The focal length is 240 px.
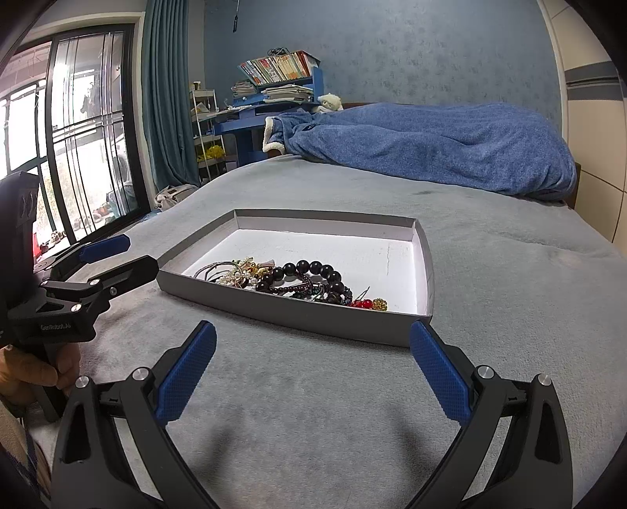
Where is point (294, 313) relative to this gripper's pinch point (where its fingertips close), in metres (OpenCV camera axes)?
(-0.014, 0.008, 0.059)

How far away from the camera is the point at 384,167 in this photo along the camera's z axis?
0.861 meters

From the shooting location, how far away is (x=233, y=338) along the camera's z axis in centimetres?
19.3

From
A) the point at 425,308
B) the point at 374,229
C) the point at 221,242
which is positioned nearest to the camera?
the point at 425,308

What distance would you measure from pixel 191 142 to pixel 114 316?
6.954ft

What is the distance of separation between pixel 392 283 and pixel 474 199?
49.5 cm

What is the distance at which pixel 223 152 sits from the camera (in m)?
2.100

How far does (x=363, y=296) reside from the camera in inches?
9.05

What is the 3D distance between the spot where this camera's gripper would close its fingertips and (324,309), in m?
0.047

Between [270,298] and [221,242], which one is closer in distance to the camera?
[270,298]

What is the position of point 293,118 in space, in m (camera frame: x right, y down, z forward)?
(-0.087, -0.699, 1.067)

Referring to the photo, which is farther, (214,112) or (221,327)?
(214,112)

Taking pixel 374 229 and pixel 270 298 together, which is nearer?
pixel 270 298

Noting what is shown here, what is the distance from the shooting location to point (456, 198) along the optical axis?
528mm

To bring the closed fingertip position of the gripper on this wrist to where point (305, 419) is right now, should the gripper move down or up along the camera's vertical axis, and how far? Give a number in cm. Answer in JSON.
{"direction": "down", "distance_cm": 6.6}

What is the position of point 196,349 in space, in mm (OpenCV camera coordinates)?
(-46, 37, 85)

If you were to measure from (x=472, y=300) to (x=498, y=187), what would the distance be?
70.4 cm

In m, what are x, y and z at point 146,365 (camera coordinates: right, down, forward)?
(-0.143, 0.094, 0.158)

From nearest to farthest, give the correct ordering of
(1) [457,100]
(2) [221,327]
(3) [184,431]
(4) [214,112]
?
(3) [184,431]
(2) [221,327]
(1) [457,100]
(4) [214,112]

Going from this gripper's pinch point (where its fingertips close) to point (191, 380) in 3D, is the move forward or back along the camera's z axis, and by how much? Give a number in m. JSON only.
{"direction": "back", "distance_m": 0.053}

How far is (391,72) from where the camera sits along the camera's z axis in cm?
125.7

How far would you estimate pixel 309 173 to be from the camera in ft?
2.655

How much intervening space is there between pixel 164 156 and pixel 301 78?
1247 mm

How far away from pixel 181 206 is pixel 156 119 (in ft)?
5.299

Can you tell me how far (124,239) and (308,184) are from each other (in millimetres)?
536

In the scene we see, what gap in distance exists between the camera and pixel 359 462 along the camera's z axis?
0.098m

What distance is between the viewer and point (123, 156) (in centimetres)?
151.2
